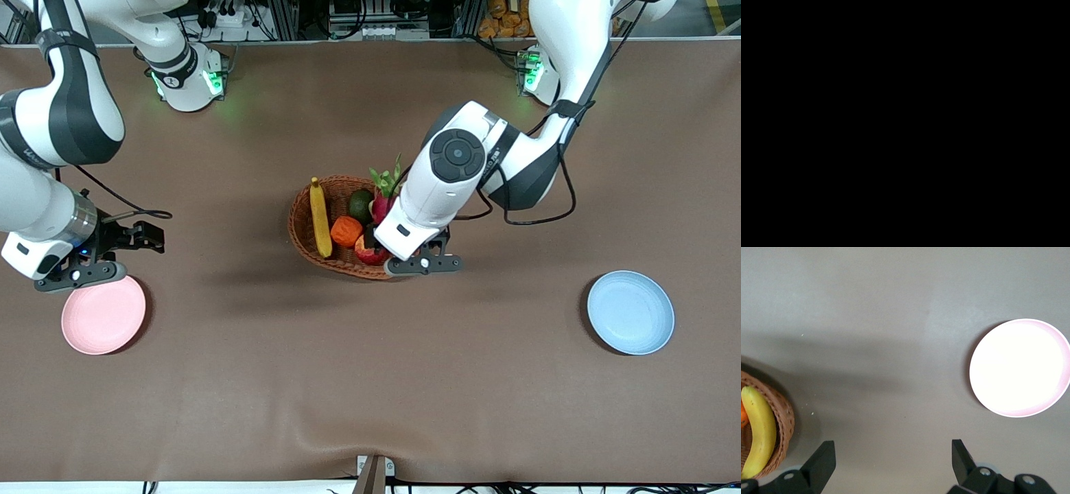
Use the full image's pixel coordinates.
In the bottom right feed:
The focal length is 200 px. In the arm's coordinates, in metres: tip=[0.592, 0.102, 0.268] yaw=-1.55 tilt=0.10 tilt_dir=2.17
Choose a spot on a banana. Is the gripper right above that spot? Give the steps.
Banana: pixel (759, 430)
Spot straight below the gripper: (910, 377)
Gap right in the picture ≈ -0.315 m
Gap up in the picture ≈ -0.103 m
Picture right, in the arm's axes = (cos(yaw), sin(yaw)) = (cos(-1.55), sin(-1.55)) = (0.021, -1.000)
Picture up, in the arm's axes = (-sin(yaw), cos(yaw)) = (1.000, 0.021)
Move = gap right × picture right + gap up × picture up = -0.315 × (0.021, -1.000) + (-0.103) × (1.000, 0.021) = (-0.110, 0.313) m
Goal = tip + move = (0.592, 0.102) + (-0.110, 0.313) = (0.482, 0.415) m
Length of the move = √((-0.110)² + 0.313²) = 0.332 m
Lined up (within 0.02 m)? 0.332 ≥ 0.02, so no
